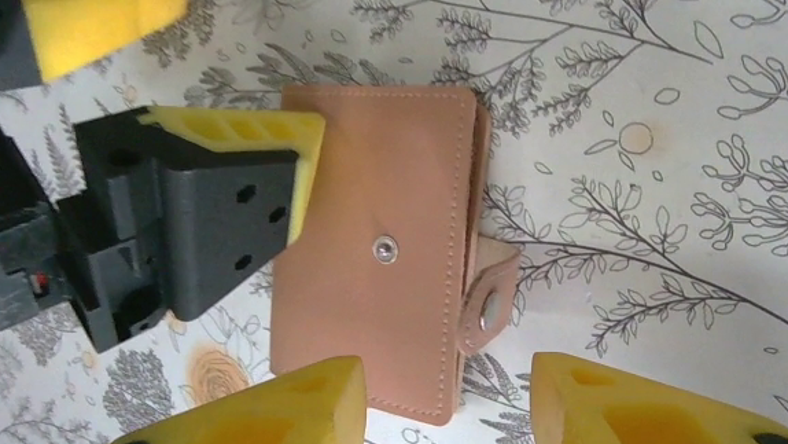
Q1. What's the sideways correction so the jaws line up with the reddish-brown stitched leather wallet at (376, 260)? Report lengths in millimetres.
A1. Looks like 21 mm to the left.

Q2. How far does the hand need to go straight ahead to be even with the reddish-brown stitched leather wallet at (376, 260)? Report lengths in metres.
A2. Around 0.074 m to go.

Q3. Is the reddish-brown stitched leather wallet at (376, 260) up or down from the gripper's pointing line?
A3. Move the gripper down.

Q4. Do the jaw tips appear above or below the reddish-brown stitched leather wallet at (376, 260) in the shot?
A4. In the shot, the jaw tips are below the reddish-brown stitched leather wallet at (376, 260).

